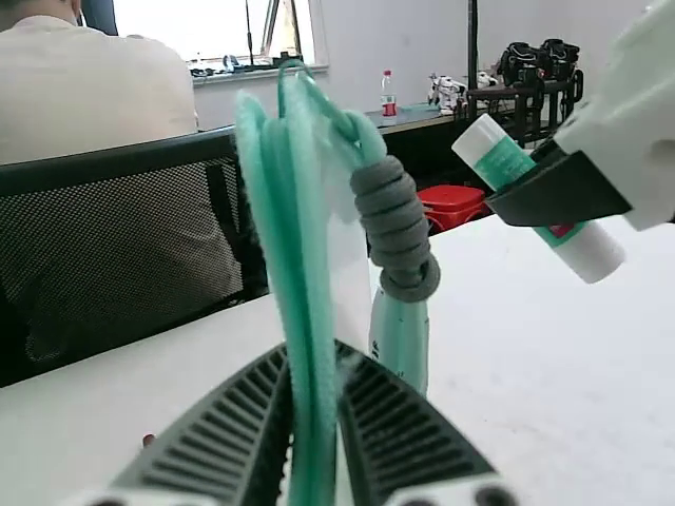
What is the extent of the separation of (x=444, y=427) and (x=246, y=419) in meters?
0.040

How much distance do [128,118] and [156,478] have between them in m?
0.740

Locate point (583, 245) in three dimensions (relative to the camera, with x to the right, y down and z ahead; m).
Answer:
(0.103, -0.001, 0.193)

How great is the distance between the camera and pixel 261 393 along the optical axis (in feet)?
0.344

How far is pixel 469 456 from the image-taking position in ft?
0.288

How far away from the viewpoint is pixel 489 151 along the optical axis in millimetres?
197

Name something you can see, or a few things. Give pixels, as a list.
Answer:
- mesh chair (128, 254)

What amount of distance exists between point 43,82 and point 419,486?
0.771 metres

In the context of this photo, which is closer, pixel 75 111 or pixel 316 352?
pixel 316 352

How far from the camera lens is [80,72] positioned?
69.7cm

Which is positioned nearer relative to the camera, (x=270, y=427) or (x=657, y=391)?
(x=270, y=427)

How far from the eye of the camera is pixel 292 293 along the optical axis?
0.107 m

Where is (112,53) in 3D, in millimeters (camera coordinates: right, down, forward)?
(-324, -293, 724)

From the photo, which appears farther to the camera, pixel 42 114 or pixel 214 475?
pixel 42 114

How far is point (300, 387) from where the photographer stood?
0.107 meters

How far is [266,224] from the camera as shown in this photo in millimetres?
104

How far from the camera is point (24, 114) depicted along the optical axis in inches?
26.16
